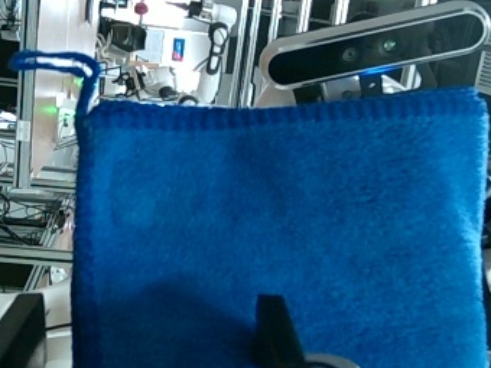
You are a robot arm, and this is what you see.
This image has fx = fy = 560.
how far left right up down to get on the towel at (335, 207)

Shift 53 mm right and 40 mm up.

